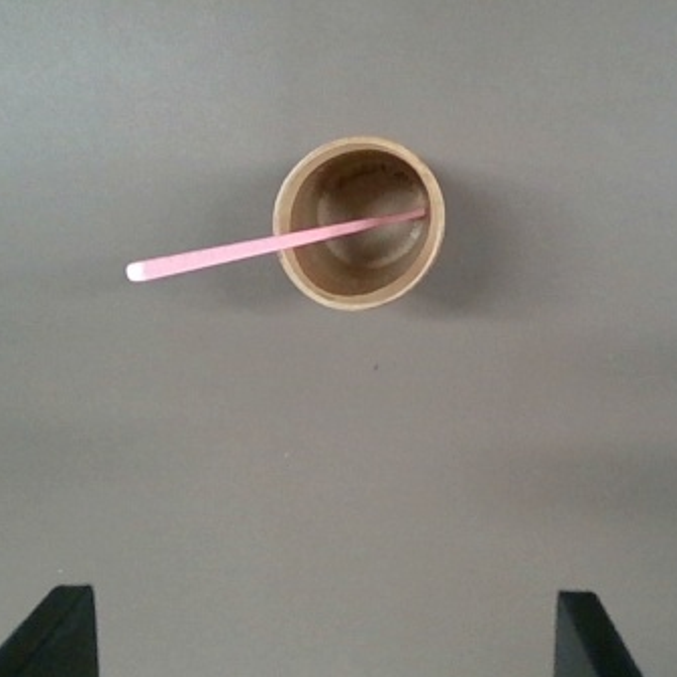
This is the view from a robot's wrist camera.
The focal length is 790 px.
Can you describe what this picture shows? A thin pink stick rests in a round tan cup on a plain surface, with two dark gripper tips at the bottom corners.
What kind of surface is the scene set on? A plain grey surface
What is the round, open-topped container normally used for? Holding drinks or small items
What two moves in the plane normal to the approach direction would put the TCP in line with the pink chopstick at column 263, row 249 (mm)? Pointing the fingers straight at the pink chopstick at column 263, row 249 calls for a shift of 43mm left and 71mm up.
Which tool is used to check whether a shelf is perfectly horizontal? A spirit level
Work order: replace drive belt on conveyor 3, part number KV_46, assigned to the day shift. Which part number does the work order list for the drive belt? The work order lists part number KV_46.
